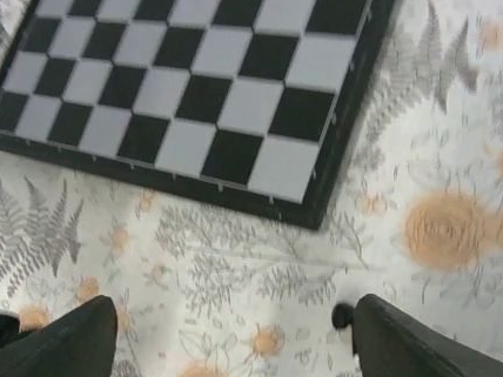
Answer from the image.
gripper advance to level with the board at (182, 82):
23 cm
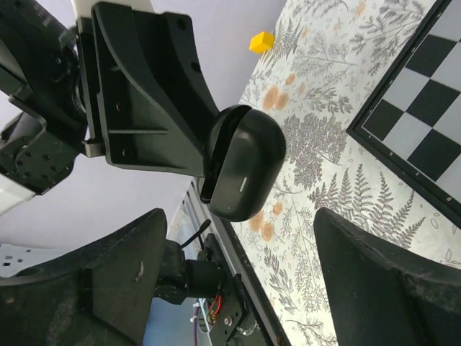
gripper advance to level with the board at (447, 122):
12 cm
